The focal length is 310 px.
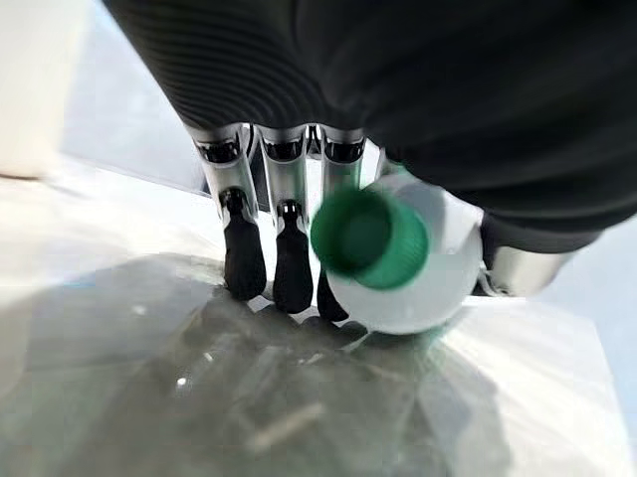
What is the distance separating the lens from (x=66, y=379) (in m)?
0.09

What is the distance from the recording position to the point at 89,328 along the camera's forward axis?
0.362 feet

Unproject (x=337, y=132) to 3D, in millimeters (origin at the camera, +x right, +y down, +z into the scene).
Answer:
(5, -47, 118)

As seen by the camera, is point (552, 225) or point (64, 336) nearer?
point (552, 225)

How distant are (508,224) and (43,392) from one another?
5.21 inches

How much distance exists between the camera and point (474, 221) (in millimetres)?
117

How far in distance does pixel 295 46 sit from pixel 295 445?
10.7 centimetres

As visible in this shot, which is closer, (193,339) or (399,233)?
(399,233)

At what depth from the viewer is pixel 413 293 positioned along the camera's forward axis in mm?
116

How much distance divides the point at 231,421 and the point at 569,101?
110mm

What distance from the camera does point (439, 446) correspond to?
0.390 feet

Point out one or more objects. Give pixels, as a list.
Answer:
- green cap (369,239)

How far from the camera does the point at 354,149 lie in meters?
0.13

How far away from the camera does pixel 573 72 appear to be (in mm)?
40

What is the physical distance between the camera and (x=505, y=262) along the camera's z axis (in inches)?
4.47

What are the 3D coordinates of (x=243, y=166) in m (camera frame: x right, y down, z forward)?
(-0.035, -0.039, 0.135)

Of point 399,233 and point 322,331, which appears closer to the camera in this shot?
point 399,233

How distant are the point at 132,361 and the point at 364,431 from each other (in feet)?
0.27
